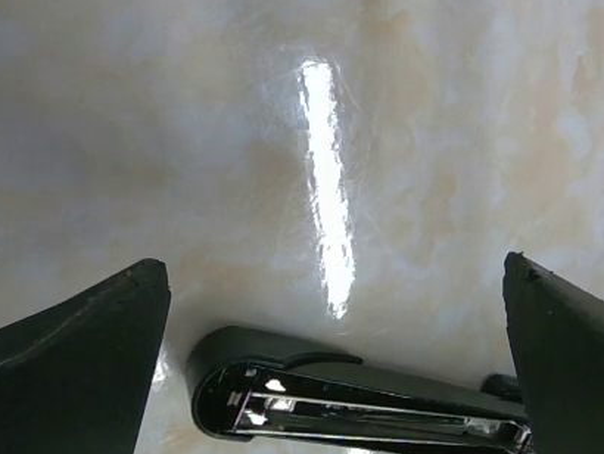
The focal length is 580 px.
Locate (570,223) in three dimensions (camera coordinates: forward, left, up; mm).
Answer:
(246, -117, 2)

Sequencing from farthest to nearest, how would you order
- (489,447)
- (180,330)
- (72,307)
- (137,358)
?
(489,447) → (180,330) → (137,358) → (72,307)

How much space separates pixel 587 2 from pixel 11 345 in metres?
0.225

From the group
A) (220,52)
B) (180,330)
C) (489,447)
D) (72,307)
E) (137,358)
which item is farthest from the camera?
(489,447)

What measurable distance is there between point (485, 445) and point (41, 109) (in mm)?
193

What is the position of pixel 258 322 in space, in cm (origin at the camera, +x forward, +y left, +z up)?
(19.5, 1.4, -3.2)

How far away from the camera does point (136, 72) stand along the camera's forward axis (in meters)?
0.157

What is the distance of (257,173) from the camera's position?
180mm

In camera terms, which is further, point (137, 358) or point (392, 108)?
point (392, 108)

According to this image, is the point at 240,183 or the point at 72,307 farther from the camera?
the point at 240,183

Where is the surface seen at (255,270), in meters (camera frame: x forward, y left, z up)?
(0.189, 0.015, -0.014)

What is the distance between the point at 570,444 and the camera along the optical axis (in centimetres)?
10.4

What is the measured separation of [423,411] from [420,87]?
0.115 m

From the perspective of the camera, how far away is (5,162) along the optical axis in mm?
151

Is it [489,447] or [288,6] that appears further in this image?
[489,447]

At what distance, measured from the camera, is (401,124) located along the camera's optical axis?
7.70 inches

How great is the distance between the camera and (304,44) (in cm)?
17.3

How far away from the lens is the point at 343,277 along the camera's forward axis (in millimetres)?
204

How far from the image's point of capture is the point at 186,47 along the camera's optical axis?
160mm

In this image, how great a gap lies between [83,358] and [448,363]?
6.70 inches

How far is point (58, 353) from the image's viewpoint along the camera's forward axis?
0.313ft

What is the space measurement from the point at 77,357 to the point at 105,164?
0.238 ft

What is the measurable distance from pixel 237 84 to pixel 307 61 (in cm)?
2.3
